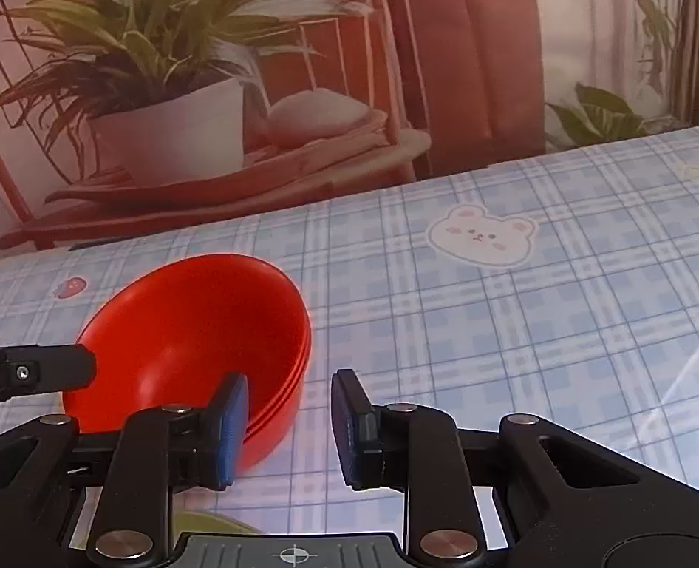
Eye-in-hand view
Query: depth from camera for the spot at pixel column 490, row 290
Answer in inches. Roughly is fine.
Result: 12 in
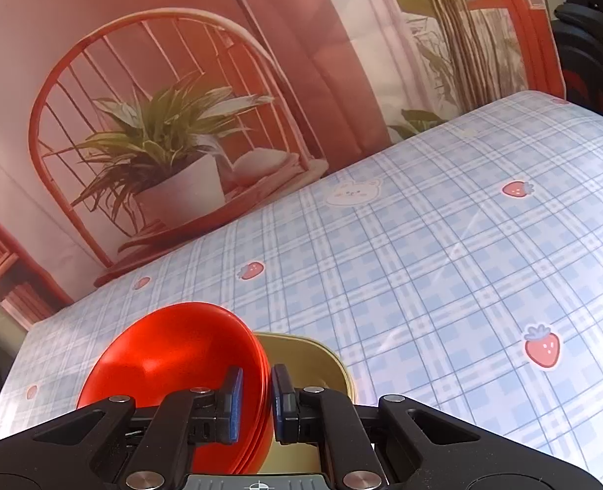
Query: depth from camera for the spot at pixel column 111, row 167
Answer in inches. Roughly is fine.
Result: 20 in
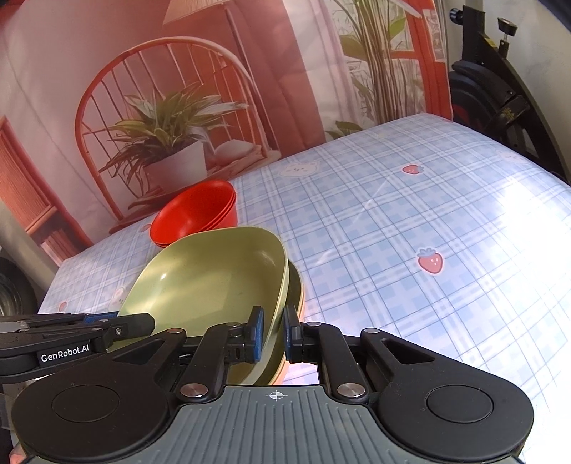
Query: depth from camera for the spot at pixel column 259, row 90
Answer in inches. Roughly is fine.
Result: 19 in
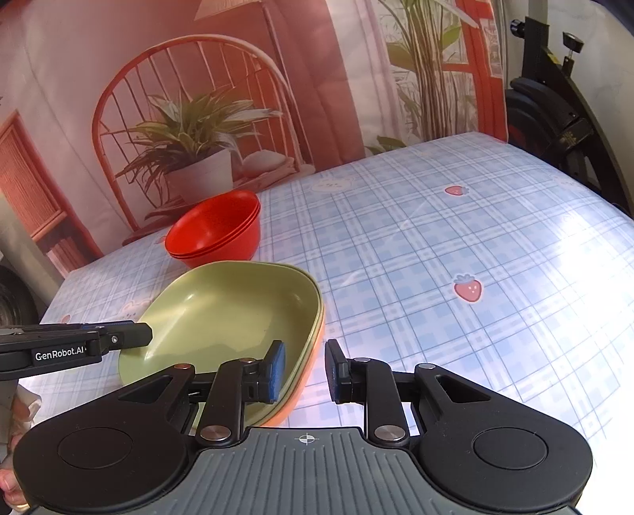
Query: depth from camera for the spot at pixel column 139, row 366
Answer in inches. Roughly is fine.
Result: 7 in
